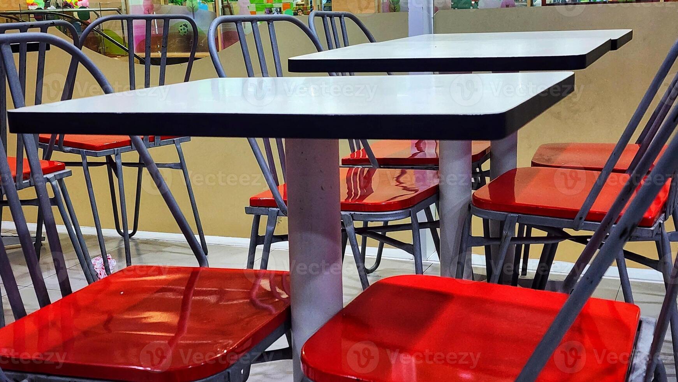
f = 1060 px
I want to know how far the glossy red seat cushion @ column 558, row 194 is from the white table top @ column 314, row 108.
89 cm
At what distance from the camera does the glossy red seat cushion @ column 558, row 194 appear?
213 cm
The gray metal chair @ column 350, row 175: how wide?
43 cm
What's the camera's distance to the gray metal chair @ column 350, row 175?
248 cm
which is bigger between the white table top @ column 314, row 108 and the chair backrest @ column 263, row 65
the white table top
